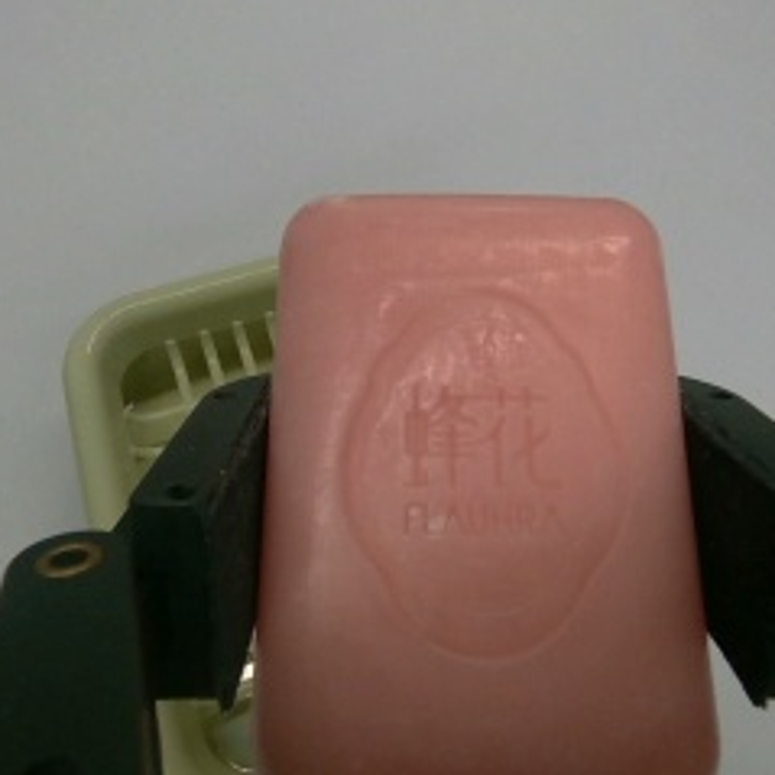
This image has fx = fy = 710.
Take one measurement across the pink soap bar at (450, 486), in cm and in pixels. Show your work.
Real size: about 4.4 cm
Endpoints: (270, 486), (685, 486)
Size in the image = 685 - 270 = 415 px
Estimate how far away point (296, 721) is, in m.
0.07
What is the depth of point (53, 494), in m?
0.18
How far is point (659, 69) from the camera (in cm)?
27.3
